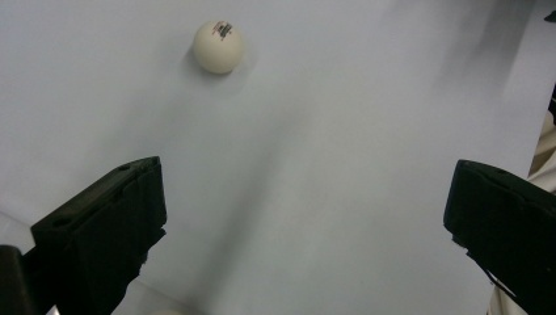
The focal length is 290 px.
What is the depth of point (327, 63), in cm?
25.8
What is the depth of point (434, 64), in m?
0.269
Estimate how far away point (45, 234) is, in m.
0.055
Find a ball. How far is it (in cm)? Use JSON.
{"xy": [218, 45], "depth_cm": 21.2}
